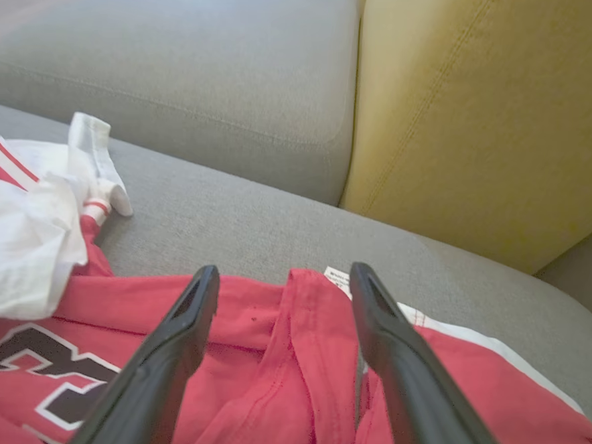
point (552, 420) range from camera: 0.176 m
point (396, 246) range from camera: 0.320 m
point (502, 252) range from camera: 0.457 m
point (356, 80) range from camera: 0.686 m
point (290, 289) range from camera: 0.208 m
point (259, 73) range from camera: 0.507 m
